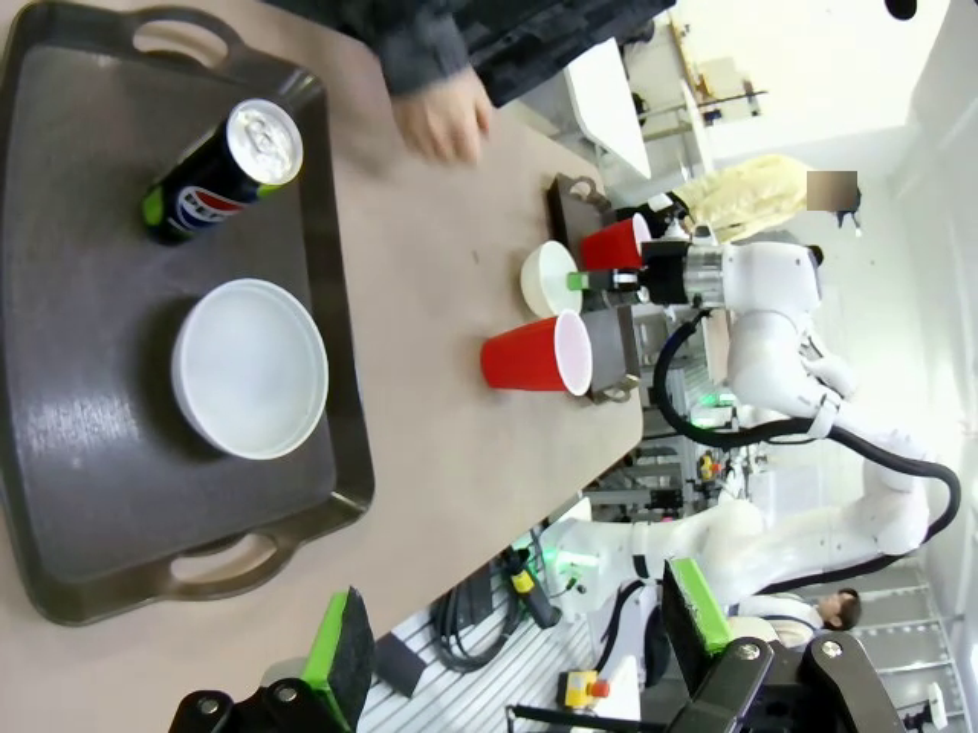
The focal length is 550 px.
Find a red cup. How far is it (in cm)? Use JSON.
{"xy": [544, 355], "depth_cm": 62.0}
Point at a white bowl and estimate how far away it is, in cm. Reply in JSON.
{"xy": [249, 373], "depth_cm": 37.2}
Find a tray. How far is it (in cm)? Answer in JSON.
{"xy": [116, 492], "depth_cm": 29.2}
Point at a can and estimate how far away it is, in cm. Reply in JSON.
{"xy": [249, 156], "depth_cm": 26.8}
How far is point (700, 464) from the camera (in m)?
2.44
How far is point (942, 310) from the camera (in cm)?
313.6
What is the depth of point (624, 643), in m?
1.18
